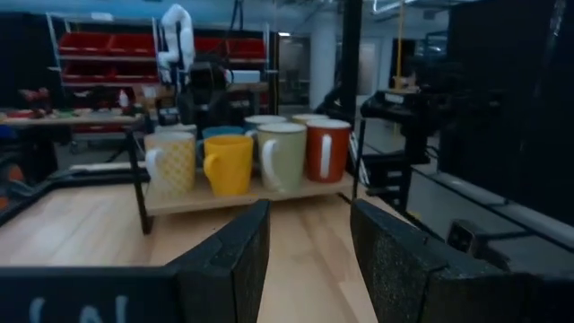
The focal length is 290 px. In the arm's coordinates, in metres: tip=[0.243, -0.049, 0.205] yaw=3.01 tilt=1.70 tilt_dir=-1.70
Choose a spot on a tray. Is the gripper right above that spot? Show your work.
Tray: pixel (135, 179)
Where the gripper would land: below the picture
Error right in the picture: about -0.257 m
Error up in the picture: about 0.338 m
Picture right, in the arm's axes = (cos(yaw), sin(yaw)) = (cos(3.01), sin(3.01)) = (-0.991, 0.131)
Picture up, in the arm's axes = (-sin(yaw), cos(yaw)) = (-0.131, -0.991)
Move = error right * picture right + error up * picture up = -0.257 * (-0.991, 0.131) + 0.338 * (-0.131, -0.991) = (0.210, -0.369) m
Target = tip + move = (0.243, -0.049) + (0.210, -0.369) = (0.453, -0.418) m
Length of the move = sqrt(0.210^2 + (-0.369)^2) = 0.425 m
Lined up (within 0.02 m)? 0.425 >= 0.02, so no
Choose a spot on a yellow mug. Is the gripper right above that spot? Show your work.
Yellow mug: pixel (228, 163)
Where the gripper would land: below the picture
Error right in the picture: about -0.120 m
Error up in the picture: about 0.396 m
Picture right, in the arm's axes = (cos(yaw), sin(yaw)) = (cos(3.01), sin(3.01)) = (-0.991, 0.131)
Picture up, in the arm's axes = (-sin(yaw), cos(yaw)) = (-0.131, -0.991)
Move = error right * picture right + error up * picture up = -0.120 * (-0.991, 0.131) + 0.396 * (-0.131, -0.991) = (0.067, -0.408) m
Target = tip + move = (0.243, -0.049) + (0.067, -0.408) = (0.310, -0.457) m
Length of the move = sqrt(0.067^2 + (-0.408)^2) = 0.413 m
Lined up (within 0.02 m)? 0.413 >= 0.02, so no
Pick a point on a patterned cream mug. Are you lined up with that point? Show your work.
Patterned cream mug: pixel (172, 163)
Where the gripper would land: below the picture
Error right in the picture: about -0.215 m
Error up in the picture: about 0.386 m
Picture right, in the arm's axes = (cos(yaw), sin(yaw)) = (cos(3.01), sin(3.01)) = (-0.991, 0.131)
Picture up, in the arm's axes = (-sin(yaw), cos(yaw)) = (-0.131, -0.991)
Move = error right * picture right + error up * picture up = -0.215 * (-0.991, 0.131) + 0.386 * (-0.131, -0.991) = (0.162, -0.411) m
Target = tip + move = (0.243, -0.049) + (0.162, -0.411) = (0.405, -0.460) m
Length of the move = sqrt(0.162^2 + (-0.411)^2) = 0.442 m
Lined up (within 0.02 m)? 0.442 >= 0.02, so no
